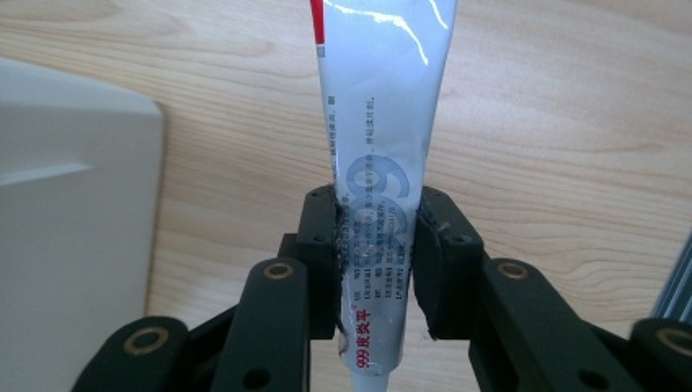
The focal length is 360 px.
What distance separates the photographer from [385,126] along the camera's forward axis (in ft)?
0.26

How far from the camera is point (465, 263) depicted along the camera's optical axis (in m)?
0.07

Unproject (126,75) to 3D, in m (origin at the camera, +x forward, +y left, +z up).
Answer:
(0.191, 0.119, 0.065)

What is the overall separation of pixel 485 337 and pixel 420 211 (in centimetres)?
3.3

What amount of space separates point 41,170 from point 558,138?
0.23 meters

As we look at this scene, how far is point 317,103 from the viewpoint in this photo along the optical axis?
190 millimetres

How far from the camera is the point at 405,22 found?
0.07 metres

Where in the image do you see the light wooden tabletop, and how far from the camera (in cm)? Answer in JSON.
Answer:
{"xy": [572, 123], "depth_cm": 18.7}

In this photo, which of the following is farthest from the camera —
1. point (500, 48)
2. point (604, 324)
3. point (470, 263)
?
point (604, 324)

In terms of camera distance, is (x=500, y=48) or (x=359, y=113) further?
(x=500, y=48)

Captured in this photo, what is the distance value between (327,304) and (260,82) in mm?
144

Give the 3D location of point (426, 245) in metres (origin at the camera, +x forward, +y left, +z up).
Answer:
(0.085, -0.020, -0.012)

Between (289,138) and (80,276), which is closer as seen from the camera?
(80,276)

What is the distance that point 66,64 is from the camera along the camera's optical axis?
191 millimetres

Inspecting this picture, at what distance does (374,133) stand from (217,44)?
145mm

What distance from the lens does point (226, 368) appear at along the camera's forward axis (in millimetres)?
49

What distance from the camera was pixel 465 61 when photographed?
183 mm

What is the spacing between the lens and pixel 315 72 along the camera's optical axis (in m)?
0.19
